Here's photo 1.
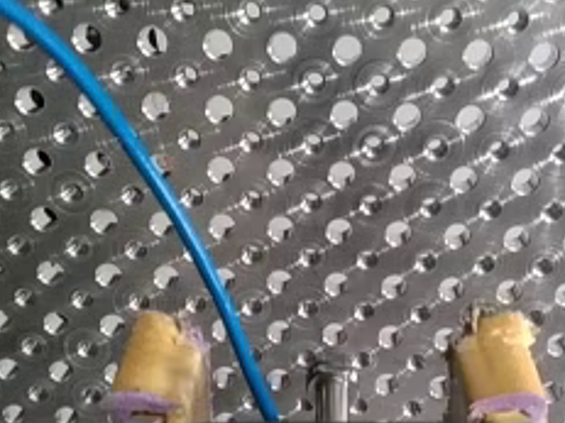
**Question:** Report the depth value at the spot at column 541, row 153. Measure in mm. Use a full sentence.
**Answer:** The spot at column 541, row 153 lies at roughly 235 mm from the camera.

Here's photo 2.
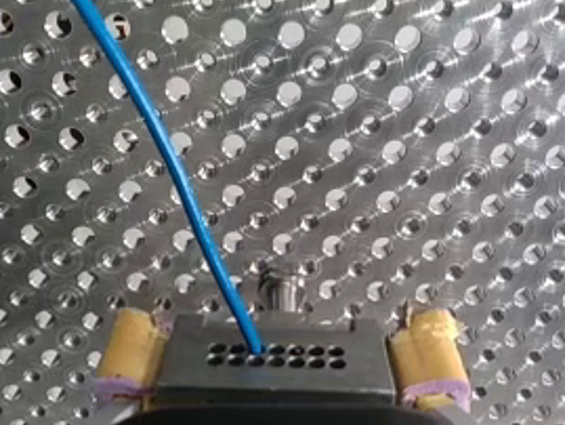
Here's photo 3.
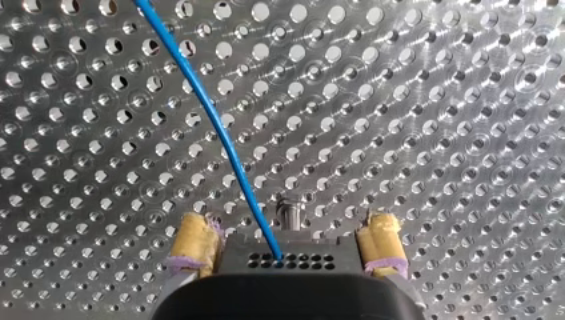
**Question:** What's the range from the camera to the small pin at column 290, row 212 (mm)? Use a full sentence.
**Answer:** Along the camera's viewing axis, the small pin at column 290, row 212 is 253 mm out.

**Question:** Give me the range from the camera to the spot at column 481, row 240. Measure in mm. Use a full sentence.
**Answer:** In this image, the depth of the spot at column 481, row 240 is roughly 273 mm.

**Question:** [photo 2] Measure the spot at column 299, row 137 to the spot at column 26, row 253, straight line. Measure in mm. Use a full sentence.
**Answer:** The distance of the spot at column 299, row 137 from the spot at column 26, row 253 is about 121 mm.

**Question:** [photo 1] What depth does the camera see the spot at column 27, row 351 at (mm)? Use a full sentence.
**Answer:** The depth at the spot at column 27, row 351 is 274 mm.

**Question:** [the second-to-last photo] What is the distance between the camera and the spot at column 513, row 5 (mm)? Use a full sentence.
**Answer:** The spot at column 513, row 5 sits 218 mm from the camera.

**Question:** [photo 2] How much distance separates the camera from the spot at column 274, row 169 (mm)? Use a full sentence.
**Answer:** The depth at the spot at column 274, row 169 is 241 mm.

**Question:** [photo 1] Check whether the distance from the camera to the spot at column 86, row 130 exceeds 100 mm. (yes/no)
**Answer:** Yes.

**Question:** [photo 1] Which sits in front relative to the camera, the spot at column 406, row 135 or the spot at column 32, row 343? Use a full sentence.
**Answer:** Measured from the camera, the closer of the spot at column 406, row 135 and the spot at column 32, row 343 is the spot at column 406, row 135.

